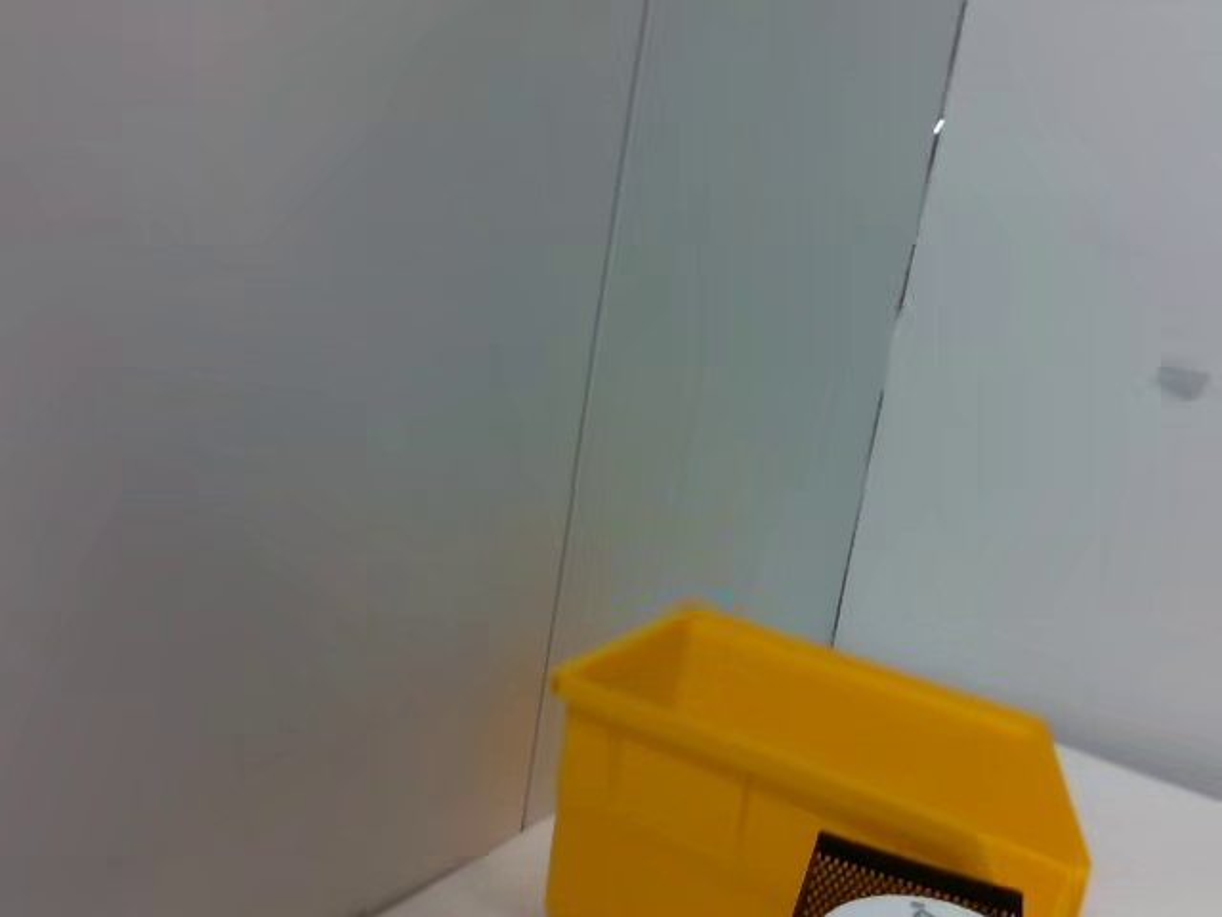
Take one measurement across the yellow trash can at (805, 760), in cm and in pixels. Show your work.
True span ≈ 22.4 cm
Endpoints: (562, 760), (1056, 760)
Span in the image = 1056 - 562 = 494 px
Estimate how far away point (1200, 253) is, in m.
0.79
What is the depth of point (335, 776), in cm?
47.9
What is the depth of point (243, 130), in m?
0.38
